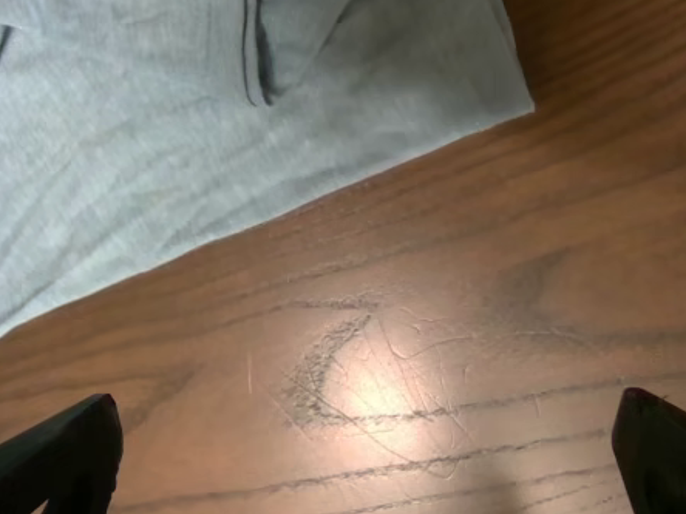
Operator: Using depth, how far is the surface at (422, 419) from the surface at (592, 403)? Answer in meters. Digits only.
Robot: 0.066
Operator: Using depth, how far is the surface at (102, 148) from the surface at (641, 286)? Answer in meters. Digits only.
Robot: 0.217
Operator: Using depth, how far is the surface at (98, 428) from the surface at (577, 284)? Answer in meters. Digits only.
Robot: 0.160
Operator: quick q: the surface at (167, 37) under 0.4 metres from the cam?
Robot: Yes.
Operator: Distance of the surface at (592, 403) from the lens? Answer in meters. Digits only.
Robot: 0.190
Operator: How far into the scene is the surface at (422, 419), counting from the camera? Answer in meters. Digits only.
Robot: 0.206
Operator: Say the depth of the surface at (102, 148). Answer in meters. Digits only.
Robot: 0.208
